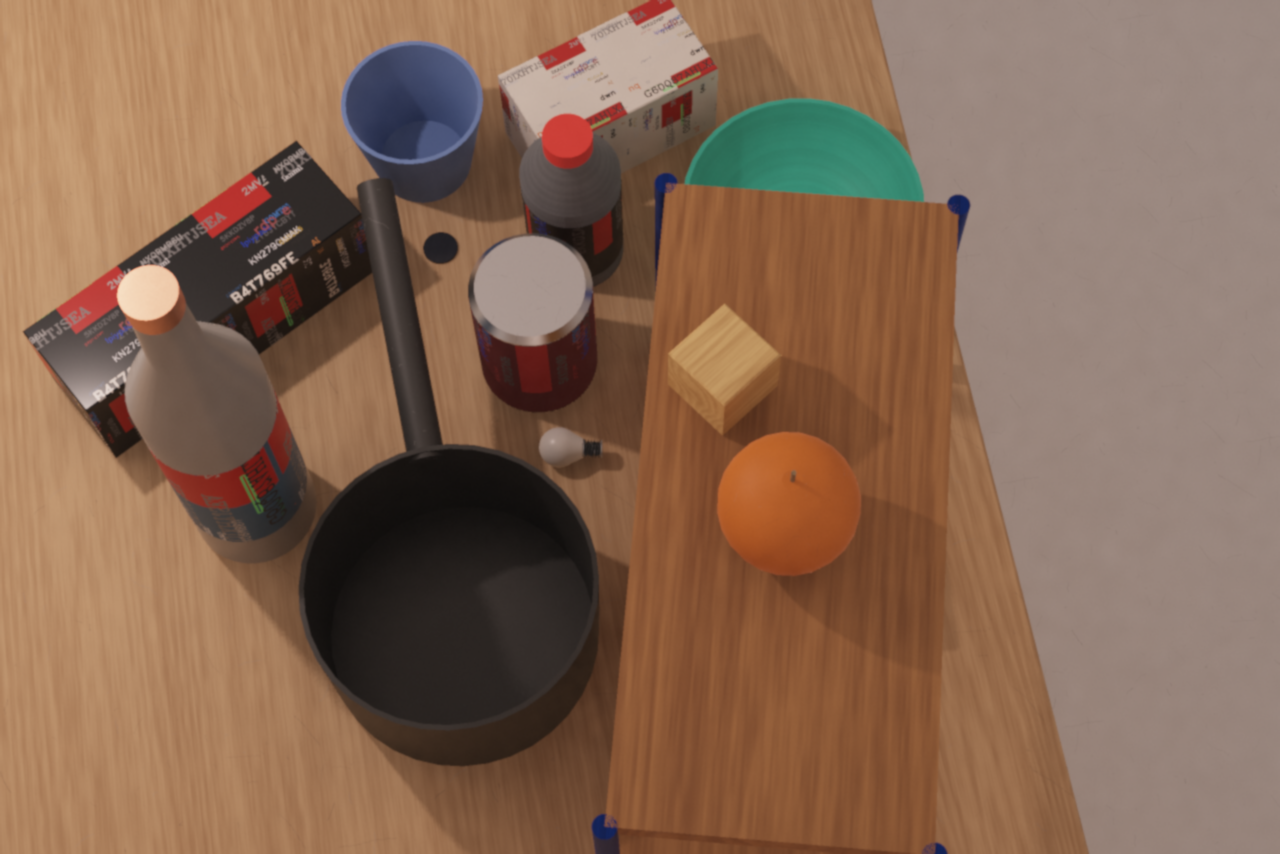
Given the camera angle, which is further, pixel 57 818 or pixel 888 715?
pixel 57 818

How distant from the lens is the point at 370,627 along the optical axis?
1.297 m

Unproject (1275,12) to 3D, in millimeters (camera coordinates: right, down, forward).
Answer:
(658, -429, 2222)

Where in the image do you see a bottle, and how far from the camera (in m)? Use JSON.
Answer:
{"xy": [575, 192], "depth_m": 1.284}

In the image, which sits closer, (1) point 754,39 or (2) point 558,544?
(2) point 558,544

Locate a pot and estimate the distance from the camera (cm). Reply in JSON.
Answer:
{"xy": [447, 569], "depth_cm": 131.1}

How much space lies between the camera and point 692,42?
1372 mm

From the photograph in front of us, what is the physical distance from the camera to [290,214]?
52.06 inches

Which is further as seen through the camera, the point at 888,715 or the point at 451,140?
the point at 451,140

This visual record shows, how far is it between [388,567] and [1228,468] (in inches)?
39.82

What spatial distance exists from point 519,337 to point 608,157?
0.129m

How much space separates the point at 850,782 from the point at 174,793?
0.439 metres

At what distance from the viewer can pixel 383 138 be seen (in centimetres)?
142.1

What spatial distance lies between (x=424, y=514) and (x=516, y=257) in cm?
17.4

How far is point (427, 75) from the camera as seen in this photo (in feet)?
4.572

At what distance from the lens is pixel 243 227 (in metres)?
1.319

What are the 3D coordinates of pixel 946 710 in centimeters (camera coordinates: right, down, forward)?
(18.3, 16.9, 127.8)

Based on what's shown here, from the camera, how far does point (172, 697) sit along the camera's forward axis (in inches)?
50.62

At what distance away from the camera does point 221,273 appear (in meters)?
1.307
